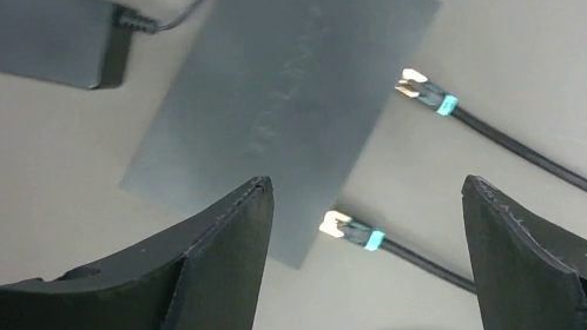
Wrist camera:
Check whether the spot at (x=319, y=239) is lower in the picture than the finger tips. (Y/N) Y.
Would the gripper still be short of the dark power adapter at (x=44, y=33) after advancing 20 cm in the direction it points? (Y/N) N.
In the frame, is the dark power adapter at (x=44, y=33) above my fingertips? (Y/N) Y.
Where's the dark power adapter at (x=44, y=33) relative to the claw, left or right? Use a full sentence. To center on the dark power adapter at (x=44, y=33), the arm must translate left.
